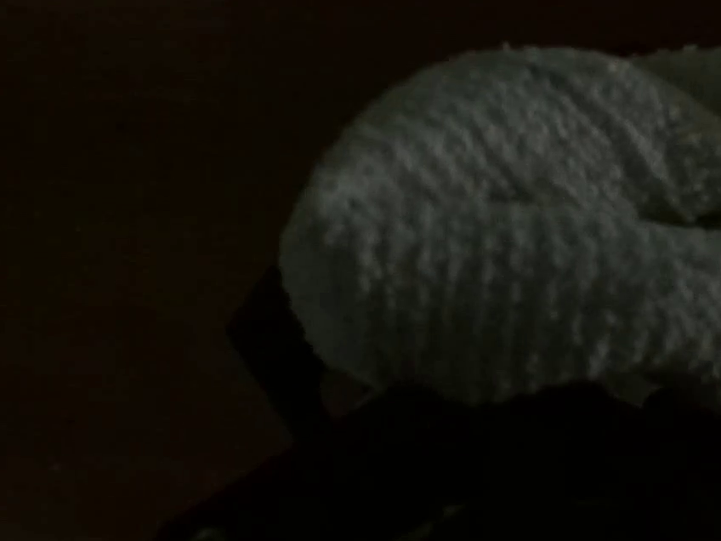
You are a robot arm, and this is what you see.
Input: Ranking the point at (238, 446) and the point at (168, 80) by distance from the camera, which comes out farther?
Output: The point at (238, 446).
Input: Looking at this photo, what's the depth of the point at (337, 4)? No need to be exact.
Output: 26 centimeters.
Input: closer one? the point at (6, 342) / the point at (342, 113)
Output: The point at (342, 113).
Input: the point at (156, 420) further than 24 centimeters from cam
Yes or no?
Output: Yes.
Input: what is distance of the point at (28, 259) to the camera
No need to be exact.
Output: 33 centimeters.
Input: If I drew a straight line from the point at (238, 446) to the point at (337, 4), how long would it be? No need to be exact.
Output: 23 centimeters.
Input: What is the distance between the point at (6, 342) and the point at (28, 259), measured point to point? No need to be exact.
Output: 5 centimeters.
